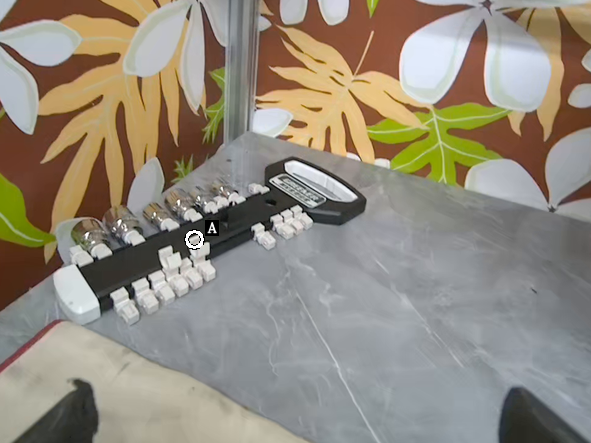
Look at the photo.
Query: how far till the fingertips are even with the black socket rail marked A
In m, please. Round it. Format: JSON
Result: {"answer_m": 0.24}
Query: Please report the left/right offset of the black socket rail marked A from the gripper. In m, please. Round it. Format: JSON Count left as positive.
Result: {"left_m": 0.09}
